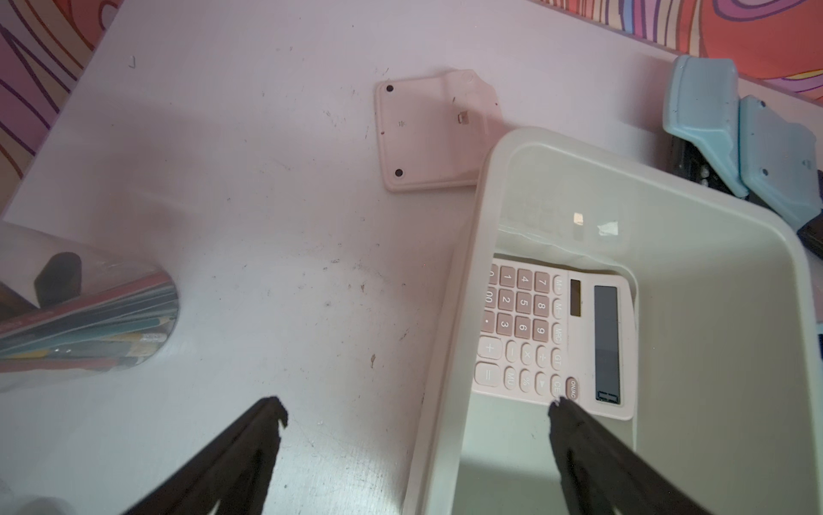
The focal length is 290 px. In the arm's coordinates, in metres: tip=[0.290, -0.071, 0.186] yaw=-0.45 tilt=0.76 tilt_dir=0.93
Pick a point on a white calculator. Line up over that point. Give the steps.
White calculator: at (558, 335)
Going straight down, the gripper lands at: (379, 367)
Offset right in the image ≈ 0.161 m
Offset up in the image ≈ 0.026 m
Image right, in the arm's axes = (cos(yaw), sin(yaw)) = (cos(-0.45), sin(-0.45)) = (0.900, -0.435)
Image up, in the arm's axes = (-sin(yaw), cos(yaw)) = (0.435, 0.900)
Move = offset right · image right + offset up · image up = 0.161 · (0.900, -0.435) + 0.026 · (0.435, 0.900) = (0.156, -0.047) m
Target = tip + move = (0.290, -0.071) + (0.156, -0.047) = (0.446, -0.118) m
Length of the move = √(0.156² + (-0.047)²) = 0.163 m
Already lined up (within 0.02 m)? 0.163 ≥ 0.02, so no
